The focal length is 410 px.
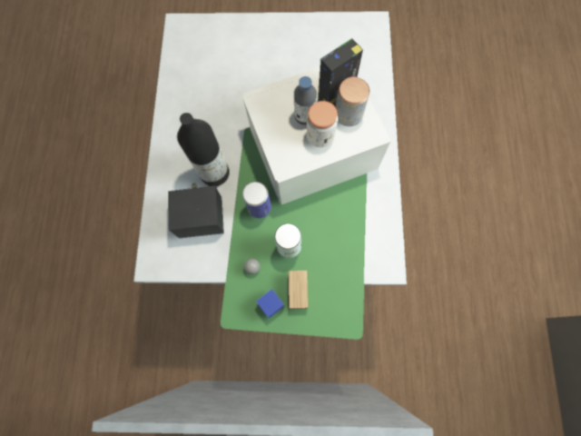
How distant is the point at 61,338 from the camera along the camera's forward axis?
6.120 feet

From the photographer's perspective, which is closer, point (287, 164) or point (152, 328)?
point (287, 164)

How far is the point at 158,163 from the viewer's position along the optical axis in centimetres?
121.4

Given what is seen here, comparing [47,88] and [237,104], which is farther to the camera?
[47,88]

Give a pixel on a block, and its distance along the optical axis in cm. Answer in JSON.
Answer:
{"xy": [270, 303], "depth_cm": 104.0}

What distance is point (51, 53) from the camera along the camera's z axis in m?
2.30

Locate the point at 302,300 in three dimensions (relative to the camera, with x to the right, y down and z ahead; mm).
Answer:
(31, 210, 1047)

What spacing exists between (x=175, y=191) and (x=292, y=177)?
322 millimetres

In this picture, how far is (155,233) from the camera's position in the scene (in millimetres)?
1153

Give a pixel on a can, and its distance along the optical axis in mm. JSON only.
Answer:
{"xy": [351, 101], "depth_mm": 933}

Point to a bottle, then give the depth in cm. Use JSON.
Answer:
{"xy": [202, 150], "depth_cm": 96.8}

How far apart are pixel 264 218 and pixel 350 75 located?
443 mm

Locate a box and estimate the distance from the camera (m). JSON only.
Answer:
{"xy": [338, 69], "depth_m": 0.902}

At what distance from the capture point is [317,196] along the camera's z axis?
117.1cm

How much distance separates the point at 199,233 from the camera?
1.12 metres

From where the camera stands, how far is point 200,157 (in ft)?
3.27

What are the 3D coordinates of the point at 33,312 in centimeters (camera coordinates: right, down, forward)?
(-119.7, 43.7, 190.2)

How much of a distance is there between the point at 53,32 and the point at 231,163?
1873mm

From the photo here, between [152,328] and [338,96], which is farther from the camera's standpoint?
[152,328]

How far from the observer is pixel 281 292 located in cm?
109.8

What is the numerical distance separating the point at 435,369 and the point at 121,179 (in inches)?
68.71
